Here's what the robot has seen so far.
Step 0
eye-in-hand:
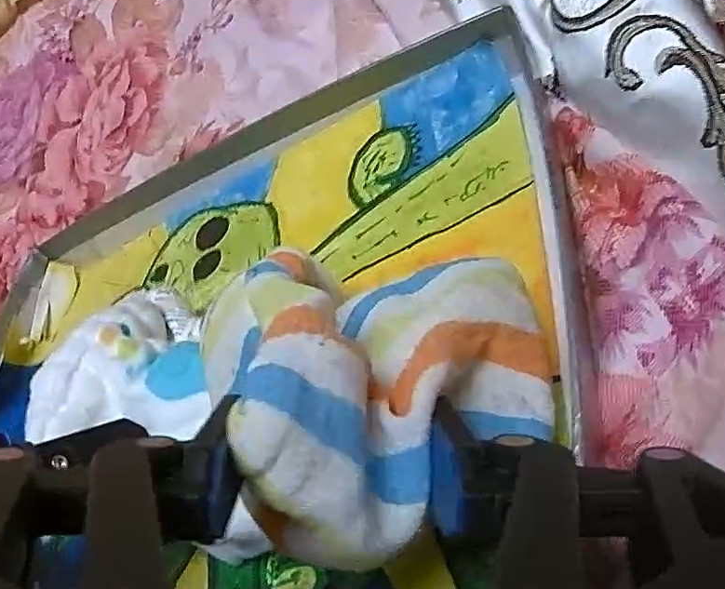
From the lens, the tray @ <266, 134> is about 354 millimetres away.
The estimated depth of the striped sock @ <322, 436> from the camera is 122 millimetres.
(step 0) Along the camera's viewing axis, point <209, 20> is 500 millimetres out.
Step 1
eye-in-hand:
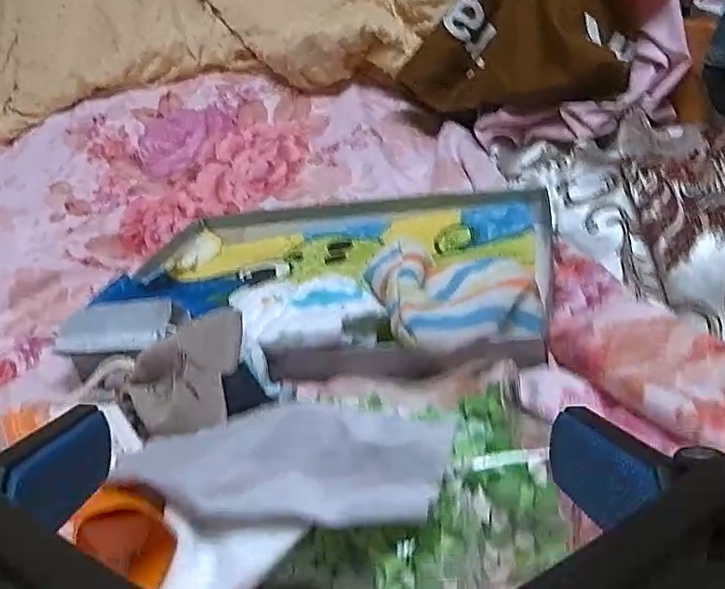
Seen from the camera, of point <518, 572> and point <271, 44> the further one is point <271, 44>.
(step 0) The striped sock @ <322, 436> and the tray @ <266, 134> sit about 260 millimetres from each other.
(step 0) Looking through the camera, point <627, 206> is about 206 millimetres away.
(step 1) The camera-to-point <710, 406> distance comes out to 296 millimetres.
